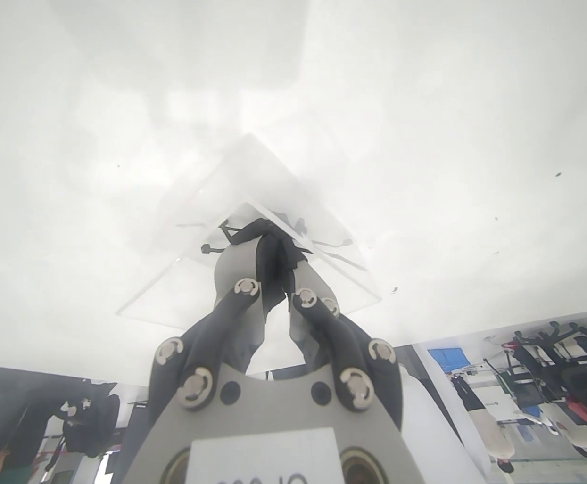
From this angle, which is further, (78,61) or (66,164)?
(66,164)

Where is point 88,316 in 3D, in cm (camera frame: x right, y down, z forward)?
(-18.8, 6.9, 17.8)

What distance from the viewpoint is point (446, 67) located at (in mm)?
79

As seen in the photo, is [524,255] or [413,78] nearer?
[413,78]

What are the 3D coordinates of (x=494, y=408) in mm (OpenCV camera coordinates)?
(3758, 3153, 4222)

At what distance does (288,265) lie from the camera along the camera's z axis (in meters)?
0.111

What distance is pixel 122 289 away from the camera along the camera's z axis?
0.505ft

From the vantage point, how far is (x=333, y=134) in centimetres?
9.0

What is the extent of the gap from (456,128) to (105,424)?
2.965 metres

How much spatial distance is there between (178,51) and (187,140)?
2.8 cm

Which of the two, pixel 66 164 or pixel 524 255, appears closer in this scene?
pixel 66 164

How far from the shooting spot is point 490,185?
0.401 ft

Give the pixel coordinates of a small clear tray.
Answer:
[329,220]

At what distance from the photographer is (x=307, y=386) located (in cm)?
6.1

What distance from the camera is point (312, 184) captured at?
0.107 m

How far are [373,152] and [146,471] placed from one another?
0.415 feet

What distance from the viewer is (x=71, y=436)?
5.348ft

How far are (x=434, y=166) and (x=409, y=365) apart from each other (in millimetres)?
485
